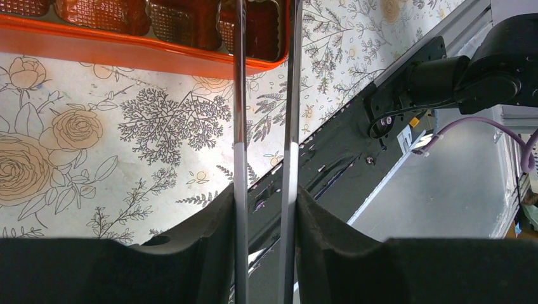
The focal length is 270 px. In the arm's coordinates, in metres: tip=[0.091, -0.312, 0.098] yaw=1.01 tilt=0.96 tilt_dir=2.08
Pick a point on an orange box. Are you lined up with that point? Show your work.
Orange box: at (23, 28)
Going straight down, the gripper lands at: (202, 170)
Offset right in the picture: about -0.101 m
Offset up in the picture: about 0.075 m
Picture right, in the arm's axes = (cos(yaw), sin(yaw)) = (cos(1.01), sin(1.01)) = (0.532, 0.847)
Picture up, in the arm's axes = (-sin(yaw), cos(yaw)) = (-0.847, 0.532)
Move = offset right * picture right + offset up * picture up = -0.101 * (0.532, 0.847) + 0.075 * (-0.847, 0.532) = (-0.117, -0.046) m
Target = tip + move = (0.091, -0.312) + (-0.117, -0.046) = (-0.026, -0.358) m
Length of the move = sqrt((-0.117)^2 + (-0.046)^2) = 0.126 m
Lined up (within 0.02 m)? 0.126 >= 0.02, so no
